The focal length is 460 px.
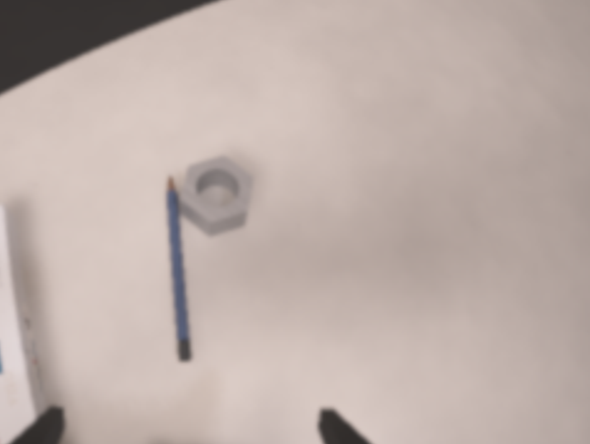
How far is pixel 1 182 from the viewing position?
0.249 meters

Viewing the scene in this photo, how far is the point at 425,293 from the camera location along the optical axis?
27.2 centimetres

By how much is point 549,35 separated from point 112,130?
0.458m

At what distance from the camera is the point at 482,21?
41.1 centimetres

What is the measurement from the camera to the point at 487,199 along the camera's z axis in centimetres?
31.2

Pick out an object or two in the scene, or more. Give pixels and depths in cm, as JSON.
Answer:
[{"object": "pencil", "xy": [177, 274], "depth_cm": 24.1}]

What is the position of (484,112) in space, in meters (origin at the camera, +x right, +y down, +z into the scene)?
(0.159, -0.086, 0.350)

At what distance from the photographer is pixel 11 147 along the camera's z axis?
260 millimetres

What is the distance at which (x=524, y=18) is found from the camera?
0.434m

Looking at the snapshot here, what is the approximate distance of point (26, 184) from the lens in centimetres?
25.1

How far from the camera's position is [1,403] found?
0.586 ft

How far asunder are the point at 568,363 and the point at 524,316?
0.051 m

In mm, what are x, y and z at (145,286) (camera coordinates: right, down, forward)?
(-82, 36, 241)
